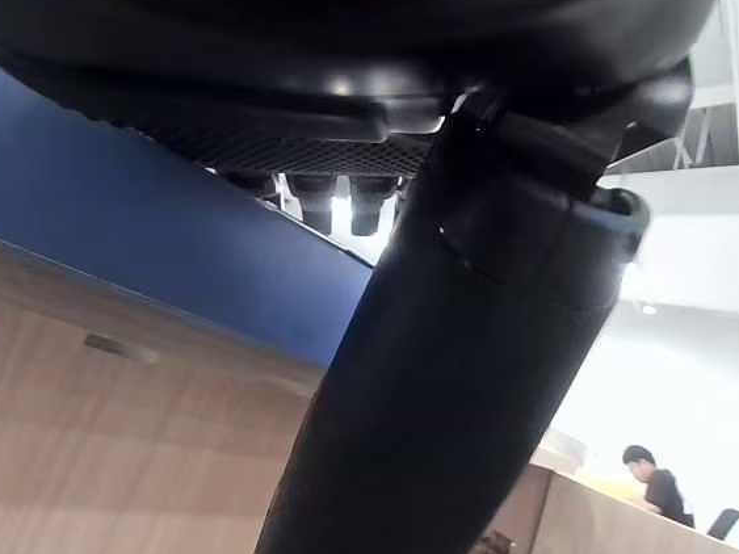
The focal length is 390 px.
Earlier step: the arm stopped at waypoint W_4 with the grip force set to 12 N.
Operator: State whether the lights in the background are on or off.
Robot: on
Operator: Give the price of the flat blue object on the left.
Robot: can't tell from the photo
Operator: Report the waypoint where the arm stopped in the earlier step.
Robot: The arm stopped at waypoint W_4.
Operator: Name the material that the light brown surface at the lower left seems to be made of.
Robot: wood or wood-look laminate
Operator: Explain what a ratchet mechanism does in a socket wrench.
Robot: It lets the handle swing back freely while turning the fastener in only one direction.
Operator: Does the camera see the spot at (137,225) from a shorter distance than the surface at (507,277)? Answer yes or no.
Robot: No
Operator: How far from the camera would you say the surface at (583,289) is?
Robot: 0.050 m
